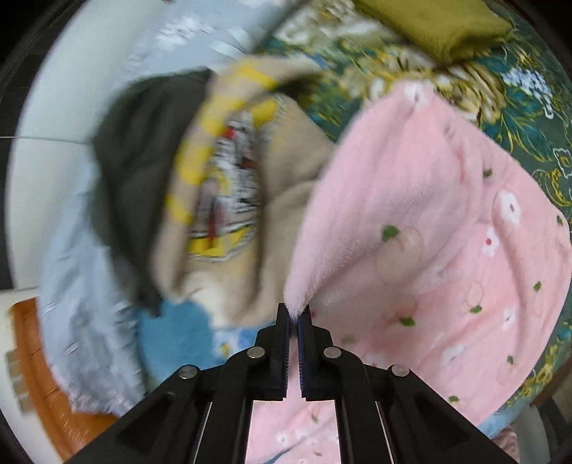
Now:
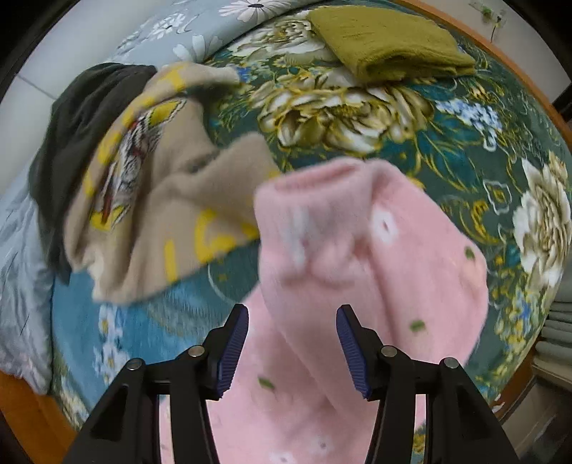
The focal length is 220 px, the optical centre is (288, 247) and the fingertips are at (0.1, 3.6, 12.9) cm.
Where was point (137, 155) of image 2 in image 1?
[253, 168]
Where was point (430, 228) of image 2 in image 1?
[538, 201]
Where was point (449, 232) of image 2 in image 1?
[548, 202]
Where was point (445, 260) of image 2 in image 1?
[547, 229]
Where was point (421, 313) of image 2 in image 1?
[539, 276]
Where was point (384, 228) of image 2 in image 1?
[512, 210]
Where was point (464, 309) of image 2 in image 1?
[559, 266]
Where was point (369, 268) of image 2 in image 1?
[502, 246]
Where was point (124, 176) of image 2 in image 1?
[241, 193]
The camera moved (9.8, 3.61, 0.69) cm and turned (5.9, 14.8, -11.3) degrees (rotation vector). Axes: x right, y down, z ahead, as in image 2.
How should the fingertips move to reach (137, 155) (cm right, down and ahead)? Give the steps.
Same point in image 1: (253, 168)
Lens distortion: too large to triangulate
Depth by eye ≈ 19.7 cm
Right of the camera ≈ -17.8 cm
Down from the camera ≈ -10.8 cm
From the fingertips = (right, down, depth) - fingertips = (-17.8, -10.8, 19.7) - (0.1, 3.6, 12.9) = (-17.9, -14.4, 6.8) cm
If I closed now, would that point be between the fingertips? no
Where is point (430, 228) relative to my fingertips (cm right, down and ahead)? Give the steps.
Same point in image 1: (538, 201)
Lens distortion: too large to triangulate
Depth by eye ≈ 17.0 cm
Right of the camera ≈ 13.0 cm
Down from the camera ≈ -1.7 cm
From the fingertips = (right, down, depth) - fingertips = (13.0, -1.7, 17.0) - (0.1, 3.6, 12.9) = (12.9, -5.3, 4.1) cm
If I closed now, would that point be between the fingertips? no
